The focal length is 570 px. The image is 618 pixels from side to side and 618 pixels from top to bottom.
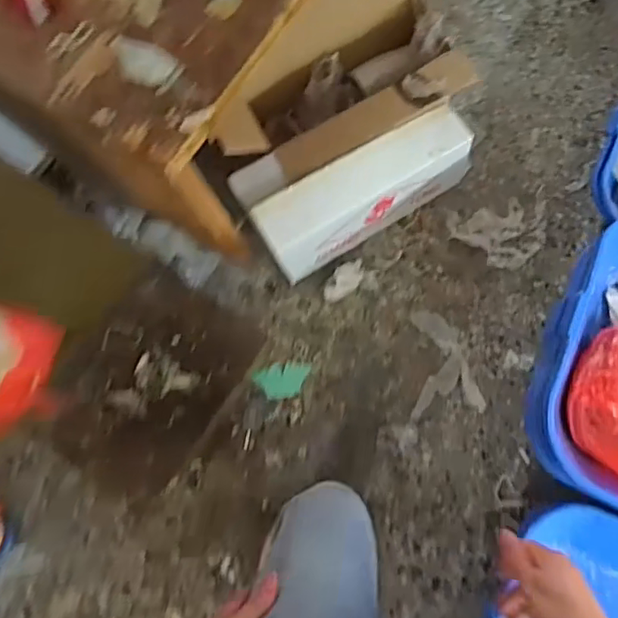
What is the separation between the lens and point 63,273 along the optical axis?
1.203 m

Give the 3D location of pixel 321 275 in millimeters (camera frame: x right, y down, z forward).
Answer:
(41, -93, 1415)

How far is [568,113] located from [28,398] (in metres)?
1.378

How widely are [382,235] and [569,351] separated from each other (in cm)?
57.0

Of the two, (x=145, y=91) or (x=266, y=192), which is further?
(x=266, y=192)

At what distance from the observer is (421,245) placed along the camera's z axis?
1.422 meters

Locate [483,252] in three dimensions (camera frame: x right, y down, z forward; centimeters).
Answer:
(44.3, -14.4, 138.5)

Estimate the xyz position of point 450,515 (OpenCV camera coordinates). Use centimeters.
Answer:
(31.6, 42.3, 130.4)

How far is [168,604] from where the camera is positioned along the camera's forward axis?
1.367 metres

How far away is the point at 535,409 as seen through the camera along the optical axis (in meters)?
1.051

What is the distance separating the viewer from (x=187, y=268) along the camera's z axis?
151.6cm

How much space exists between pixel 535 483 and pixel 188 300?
84.6cm

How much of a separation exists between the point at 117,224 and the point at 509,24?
121.8cm

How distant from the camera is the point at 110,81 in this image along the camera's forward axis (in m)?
0.798

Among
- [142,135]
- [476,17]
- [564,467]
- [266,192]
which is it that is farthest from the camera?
[476,17]

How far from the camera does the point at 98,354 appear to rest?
1348 millimetres

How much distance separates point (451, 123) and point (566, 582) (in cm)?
88.8

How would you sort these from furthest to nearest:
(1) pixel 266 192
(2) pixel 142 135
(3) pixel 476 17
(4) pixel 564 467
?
(3) pixel 476 17
(1) pixel 266 192
(4) pixel 564 467
(2) pixel 142 135

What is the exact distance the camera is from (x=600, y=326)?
1.149 meters

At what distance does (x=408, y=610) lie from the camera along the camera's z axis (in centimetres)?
128.5

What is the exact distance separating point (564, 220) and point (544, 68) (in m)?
0.471

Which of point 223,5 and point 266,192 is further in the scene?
point 266,192

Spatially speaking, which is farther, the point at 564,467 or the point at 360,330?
the point at 360,330
